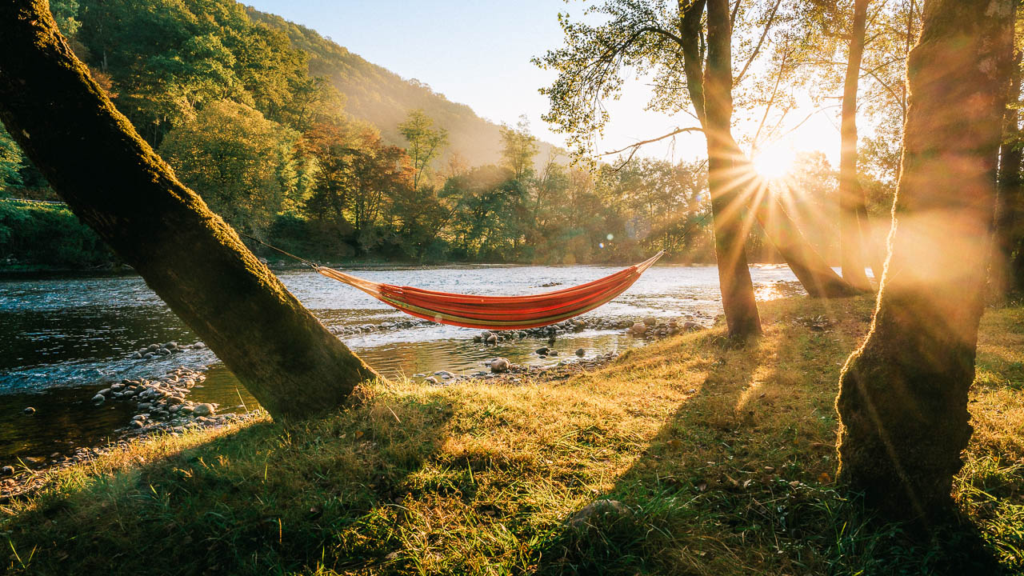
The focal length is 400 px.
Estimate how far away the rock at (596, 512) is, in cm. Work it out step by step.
Edges: (569, 525), (628, 507)
Actual size ~ 23.6 cm
Size in pixels = sqrt((628 - 569)**2 + (525 - 507)**2) = 62 px
Distance from the camera = focal length * actual size / size in pixels = 400 * 23.6 / 62 = 152.3 cm
